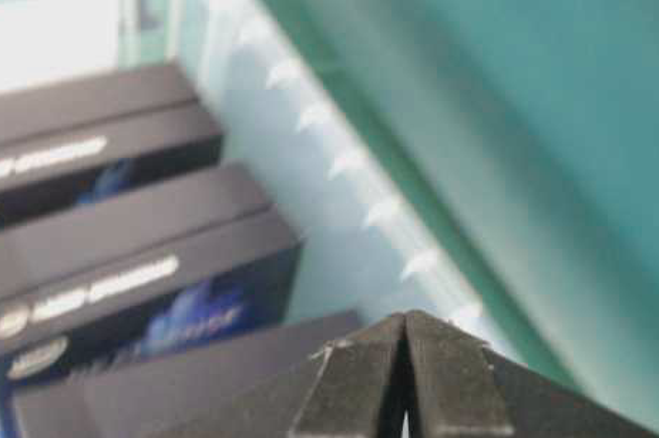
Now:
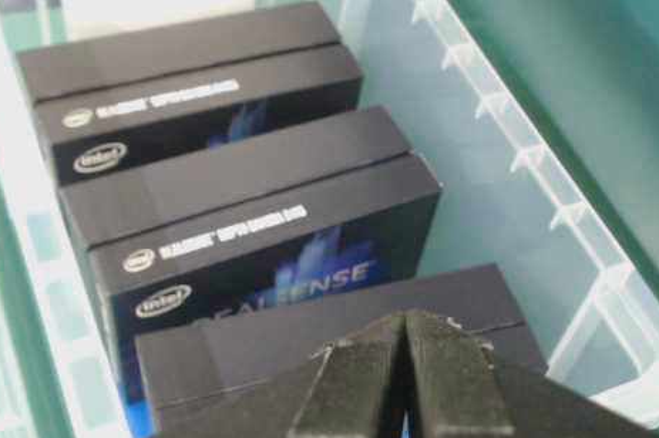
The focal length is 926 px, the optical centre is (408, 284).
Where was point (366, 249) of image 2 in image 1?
[237, 295]
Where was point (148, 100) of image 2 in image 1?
[13, 163]
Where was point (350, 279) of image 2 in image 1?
[223, 326]
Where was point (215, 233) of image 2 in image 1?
[87, 292]
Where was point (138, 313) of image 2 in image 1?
[10, 374]
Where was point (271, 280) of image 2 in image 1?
[144, 332]
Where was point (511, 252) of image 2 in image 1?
[371, 296]
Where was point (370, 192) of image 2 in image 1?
[236, 245]
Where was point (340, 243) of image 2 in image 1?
[211, 293]
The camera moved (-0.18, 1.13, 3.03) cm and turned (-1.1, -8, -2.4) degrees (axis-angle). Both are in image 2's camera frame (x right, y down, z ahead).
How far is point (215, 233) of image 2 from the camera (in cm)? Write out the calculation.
In image 1: (87, 292)
Lens distortion: small
With the camera's turn undone = (87, 292) rotated by (1.1, 8, 2.4) degrees = (226, 264)
Parallax in y = 264 - 233 = 31 px
Pixels from centre = 264 - 284 = -20 px
Depth = (focal length * move down - pixels from centre * move ahead) / parallax = (926 * 1.13 - (-20) * 3.03) / 31 = (1046.38 - (-60.6)) / 31 = 1106.98 / 31 = 35.7 cm
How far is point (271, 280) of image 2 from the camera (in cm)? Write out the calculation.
In image 1: (144, 332)
Lens distortion: small
With the camera's turn undone = (144, 332) rotated by (1.1, 8, 2.4) degrees = (278, 305)
Parallax in y = 305 - 280 = 25 px
Pixels from centre = 305 - 284 = 21 px
Depth = (focal length * move down - pixels from centre * move ahead) / parallax = (926 * 1.13 - 21 * 3.03) / 25 = (1046.38 - 63.63) / 25 = 982.75 / 25 = 39.3 cm
